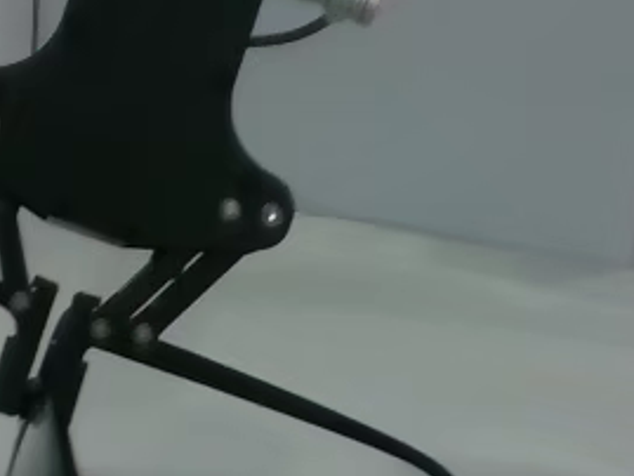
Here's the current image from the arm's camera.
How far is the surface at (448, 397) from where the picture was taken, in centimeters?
60.8 cm.

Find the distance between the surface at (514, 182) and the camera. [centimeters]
85.6 cm.

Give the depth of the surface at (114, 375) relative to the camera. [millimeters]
587 mm.

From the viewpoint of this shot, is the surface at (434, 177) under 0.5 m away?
No.

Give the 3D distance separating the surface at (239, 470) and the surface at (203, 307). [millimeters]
182 mm.

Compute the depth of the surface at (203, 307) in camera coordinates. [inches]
27.0 in.

